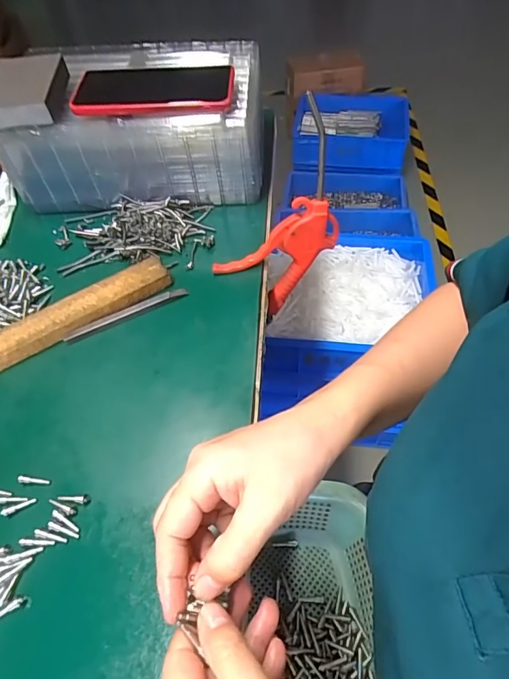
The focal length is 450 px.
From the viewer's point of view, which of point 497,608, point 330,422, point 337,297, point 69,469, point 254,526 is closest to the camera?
point 497,608

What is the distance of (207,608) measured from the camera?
230mm

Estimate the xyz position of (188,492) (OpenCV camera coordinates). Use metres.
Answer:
(-0.035, 0.081, 0.237)

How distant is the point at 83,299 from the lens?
42.5 centimetres

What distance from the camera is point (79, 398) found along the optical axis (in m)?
0.386

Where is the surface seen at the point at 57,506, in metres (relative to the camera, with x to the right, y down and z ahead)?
(-0.145, 0.123, 0.330)

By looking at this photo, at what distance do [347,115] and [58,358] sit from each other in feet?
4.906

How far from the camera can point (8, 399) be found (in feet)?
1.277

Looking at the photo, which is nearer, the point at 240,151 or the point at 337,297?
the point at 240,151

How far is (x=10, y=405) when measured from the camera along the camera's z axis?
1.267ft

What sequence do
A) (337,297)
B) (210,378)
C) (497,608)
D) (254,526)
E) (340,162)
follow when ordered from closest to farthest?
(497,608) → (254,526) → (210,378) → (337,297) → (340,162)

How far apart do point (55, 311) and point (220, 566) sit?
0.965 feet

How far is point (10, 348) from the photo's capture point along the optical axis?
399 mm

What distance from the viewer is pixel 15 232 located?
511mm

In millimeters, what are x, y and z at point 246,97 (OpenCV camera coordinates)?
(-8, -250, 465)

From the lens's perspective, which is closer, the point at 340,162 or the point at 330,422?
the point at 330,422

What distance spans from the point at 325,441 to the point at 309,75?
1663mm

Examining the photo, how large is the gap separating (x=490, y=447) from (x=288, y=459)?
0.324 ft

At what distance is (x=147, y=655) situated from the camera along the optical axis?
10.91 inches

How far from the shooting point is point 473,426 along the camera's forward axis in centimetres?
20.1

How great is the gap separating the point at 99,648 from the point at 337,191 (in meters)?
1.496

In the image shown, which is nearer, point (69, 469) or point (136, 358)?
point (69, 469)

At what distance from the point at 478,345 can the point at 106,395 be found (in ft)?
0.953
